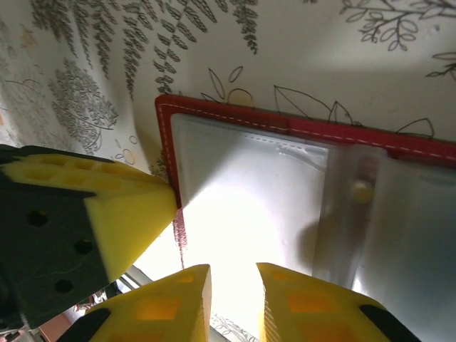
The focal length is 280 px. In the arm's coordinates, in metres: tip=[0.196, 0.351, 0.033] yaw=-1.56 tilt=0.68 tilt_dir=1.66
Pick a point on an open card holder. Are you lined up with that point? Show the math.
Open card holder: pixel (214, 110)
Where the gripper would land if it went straight down: (262, 246)
Offset right in the image: about -0.022 m
Offset up in the image: about 0.049 m
Image right, in the arm's axes = (cos(yaw), sin(yaw)) = (cos(-1.56), sin(-1.56)) = (0.011, -1.000)
Image up, in the arm's axes = (-sin(yaw), cos(yaw)) = (1.000, 0.011)
Move = offset right * image right + offset up * image up = -0.022 * (0.011, -1.000) + 0.049 * (1.000, 0.011) = (0.049, 0.023) m
New position = tip + move = (0.196, 0.351) + (0.049, 0.023) = (0.245, 0.374) m
Length of the move = sqrt(0.049^2 + 0.023^2) = 0.054 m
Lined up (within 0.02 m)? 0.054 >= 0.02, so no
